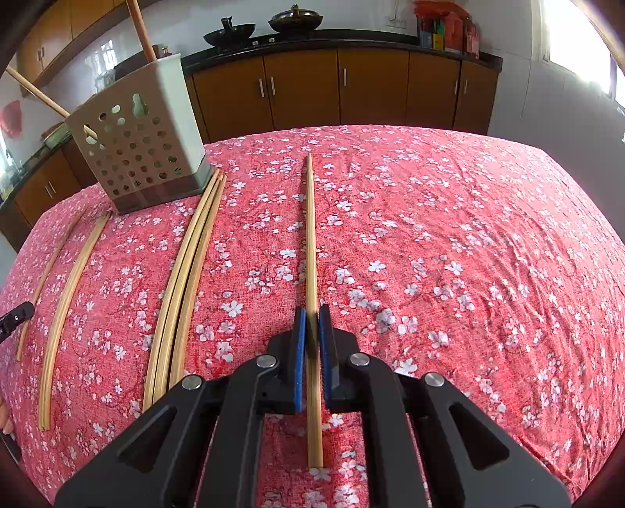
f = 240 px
Which one's nearer, the spot at <424, 108> or the spot at <409, 158>?
1: the spot at <424, 108>
2: the spot at <409, 158>
2
What's the depth of the spot at <256, 308> in this frame?
1: 6.7 cm
2: 13.6 cm
2
which is deeper the spot at <295, 399> or the spot at <464, 138>
1: the spot at <295, 399>
2: the spot at <464, 138>
2
Kindly provide the distance between the spot at <256, 308> and the spot at <409, 158>.
1: 22.3 cm
2: 13.4 cm
3: 4.8 cm
4: 8.0 cm
1
Which of the spot at <279, 48> and the spot at <399, 376> is at the front, depth-wise?
1: the spot at <399, 376>
2: the spot at <279, 48>
1
how far is it the spot at <424, 108> to the spot at <279, 48>
1: 90.9 cm
2: 141.4 cm
1
